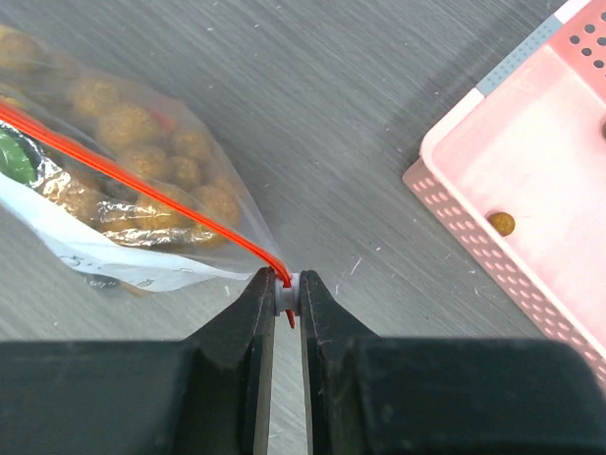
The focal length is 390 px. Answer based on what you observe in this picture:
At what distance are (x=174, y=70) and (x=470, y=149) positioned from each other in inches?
10.90

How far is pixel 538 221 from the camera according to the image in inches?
13.77

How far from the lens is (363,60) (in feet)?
1.160

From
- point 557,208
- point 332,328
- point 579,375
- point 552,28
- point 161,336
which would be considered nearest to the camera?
point 579,375

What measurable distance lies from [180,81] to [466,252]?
298 millimetres

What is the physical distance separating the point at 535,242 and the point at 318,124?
222 mm

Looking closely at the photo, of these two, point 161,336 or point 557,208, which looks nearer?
point 161,336

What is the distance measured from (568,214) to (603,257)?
0.163 ft

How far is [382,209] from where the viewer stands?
34.5cm

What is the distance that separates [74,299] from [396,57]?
35.9cm

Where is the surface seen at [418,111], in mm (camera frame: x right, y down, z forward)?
(105, -105, 353)

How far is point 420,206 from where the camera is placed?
347 millimetres

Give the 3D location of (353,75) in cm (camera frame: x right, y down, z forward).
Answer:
(4.5, -13.8, 35.2)

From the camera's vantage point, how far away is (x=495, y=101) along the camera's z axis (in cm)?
35.5

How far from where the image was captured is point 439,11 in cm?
36.1

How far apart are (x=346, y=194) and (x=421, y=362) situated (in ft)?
1.034

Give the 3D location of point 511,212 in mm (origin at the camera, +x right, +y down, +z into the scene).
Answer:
(187, -13, 349)

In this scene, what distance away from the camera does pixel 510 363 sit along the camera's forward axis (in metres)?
0.033

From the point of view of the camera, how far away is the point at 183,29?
13.64 inches

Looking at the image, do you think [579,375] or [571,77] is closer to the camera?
[579,375]

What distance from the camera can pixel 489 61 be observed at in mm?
360

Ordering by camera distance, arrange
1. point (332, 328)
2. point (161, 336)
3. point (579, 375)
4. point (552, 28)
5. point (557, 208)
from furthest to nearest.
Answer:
point (557, 208), point (161, 336), point (552, 28), point (332, 328), point (579, 375)

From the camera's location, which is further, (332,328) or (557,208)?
(557,208)
